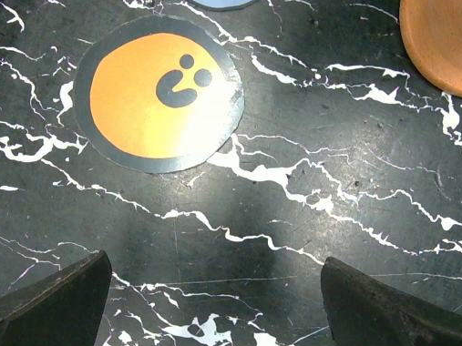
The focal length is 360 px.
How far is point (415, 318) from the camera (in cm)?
8.3
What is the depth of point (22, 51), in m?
0.192
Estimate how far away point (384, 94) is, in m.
0.190
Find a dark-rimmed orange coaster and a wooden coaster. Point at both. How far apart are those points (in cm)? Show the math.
Dark-rimmed orange coaster: at (160, 94), depth: about 19.2 cm
Wooden coaster: at (459, 40), depth: about 18.0 cm
Gap across the image: about 15.6 cm
Depth gap = 19.2 - 18.0 = 1.2 cm
Distance = sqrt(gap across the image^2 + depth gap^2) = sqrt(15.6^2 + 1.2^2) = 15.6 cm
